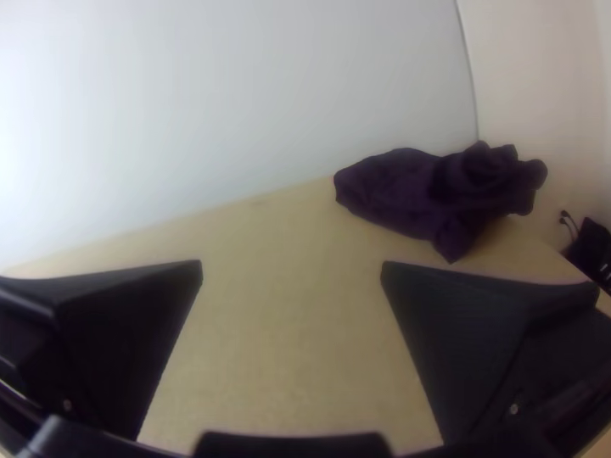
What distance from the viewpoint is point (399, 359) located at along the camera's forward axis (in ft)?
0.66

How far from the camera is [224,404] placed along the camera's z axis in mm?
195

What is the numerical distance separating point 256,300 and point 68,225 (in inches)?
28.15

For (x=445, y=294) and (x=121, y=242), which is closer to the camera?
(x=445, y=294)

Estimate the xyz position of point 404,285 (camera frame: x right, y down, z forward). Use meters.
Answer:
(0.034, 0.020, 0.095)

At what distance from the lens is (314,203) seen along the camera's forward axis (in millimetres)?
469

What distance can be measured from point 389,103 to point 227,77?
0.38m

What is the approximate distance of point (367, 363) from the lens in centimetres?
20.6

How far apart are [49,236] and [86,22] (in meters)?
0.63

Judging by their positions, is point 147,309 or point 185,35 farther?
point 185,35

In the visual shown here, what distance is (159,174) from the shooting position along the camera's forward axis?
0.62 meters

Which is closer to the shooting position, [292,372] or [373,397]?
[373,397]

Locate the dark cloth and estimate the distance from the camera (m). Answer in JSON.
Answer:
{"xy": [428, 192], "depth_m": 0.242}

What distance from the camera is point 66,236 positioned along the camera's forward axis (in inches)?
25.58

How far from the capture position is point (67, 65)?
44.7 cm

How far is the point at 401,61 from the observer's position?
0.58 m

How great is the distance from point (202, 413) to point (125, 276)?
0.18m

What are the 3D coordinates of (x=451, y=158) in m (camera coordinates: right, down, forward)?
(0.136, -0.062, 0.241)
